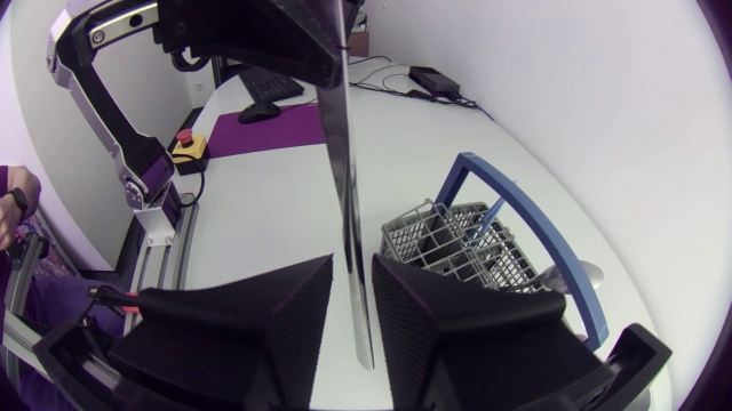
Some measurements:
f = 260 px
Need depth of the basket seen at (459,247) from the camera. 0.251 m
i need the depth for the spoon seen at (554,277) 0.158 m
Checking: how far is pixel (238,104) from my camera right now? 0.777 m
Answer this for the image: pixel (232,103) closer to the camera than pixel (471,260)? No
Between pixel (562,200) and pixel (331,307), which is nearer the lens? Pixel (331,307)
